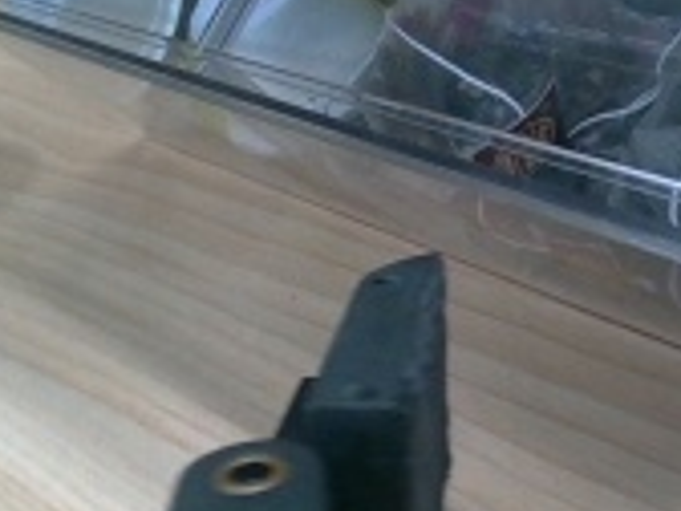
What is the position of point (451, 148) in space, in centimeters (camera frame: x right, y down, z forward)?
(1.9, -1.8, 15.0)

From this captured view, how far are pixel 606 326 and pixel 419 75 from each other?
0.264 ft

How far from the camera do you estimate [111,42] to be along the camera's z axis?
199mm

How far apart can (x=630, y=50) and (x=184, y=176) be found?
0.171 m

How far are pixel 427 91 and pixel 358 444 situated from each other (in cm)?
9.6

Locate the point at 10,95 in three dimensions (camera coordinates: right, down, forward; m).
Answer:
(-0.127, -0.063, 0.379)

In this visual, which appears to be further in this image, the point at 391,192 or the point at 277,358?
the point at 277,358

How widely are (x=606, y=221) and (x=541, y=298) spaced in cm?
9.9

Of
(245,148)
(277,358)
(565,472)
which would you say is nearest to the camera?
(565,472)

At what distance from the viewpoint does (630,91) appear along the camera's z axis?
6.26 inches

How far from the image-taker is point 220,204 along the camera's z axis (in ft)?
0.927

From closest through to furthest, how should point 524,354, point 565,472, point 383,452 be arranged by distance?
point 383,452 < point 565,472 < point 524,354

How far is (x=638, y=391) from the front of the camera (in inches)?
7.30

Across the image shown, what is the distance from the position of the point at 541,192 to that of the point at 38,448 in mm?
154

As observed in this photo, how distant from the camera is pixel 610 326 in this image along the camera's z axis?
20.1cm

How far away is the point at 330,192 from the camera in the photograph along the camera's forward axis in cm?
25.3

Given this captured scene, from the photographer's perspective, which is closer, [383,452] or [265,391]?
[383,452]

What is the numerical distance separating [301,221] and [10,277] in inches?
3.54

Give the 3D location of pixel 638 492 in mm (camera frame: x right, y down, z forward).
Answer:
(60, 48, 168)

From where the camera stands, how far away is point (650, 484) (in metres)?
0.168

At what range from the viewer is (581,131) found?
0.511 ft

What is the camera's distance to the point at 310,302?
0.238m
